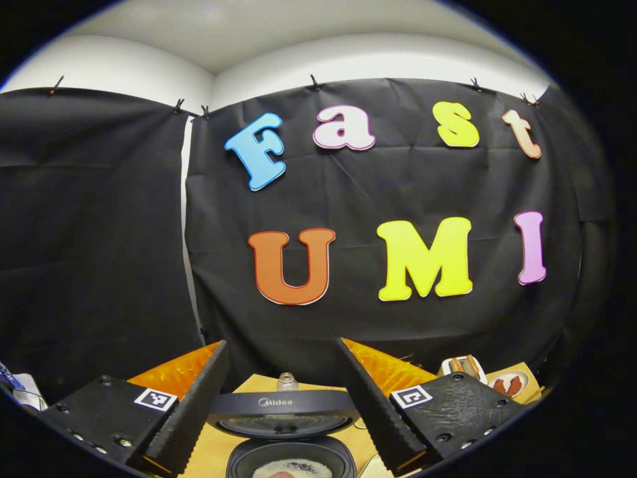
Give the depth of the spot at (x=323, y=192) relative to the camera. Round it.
Around 74 cm.
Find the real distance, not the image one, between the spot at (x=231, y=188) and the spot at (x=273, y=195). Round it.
Just about 19 cm.
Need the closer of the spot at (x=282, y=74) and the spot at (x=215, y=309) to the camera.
The spot at (x=215, y=309) is nearer the lens.
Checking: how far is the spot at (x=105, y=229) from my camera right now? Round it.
It's roughly 50 cm from the lens.
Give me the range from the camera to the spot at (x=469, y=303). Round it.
It's 60 cm away.
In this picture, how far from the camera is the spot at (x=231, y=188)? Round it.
I'd estimate 82 cm.
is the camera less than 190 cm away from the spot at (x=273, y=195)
yep
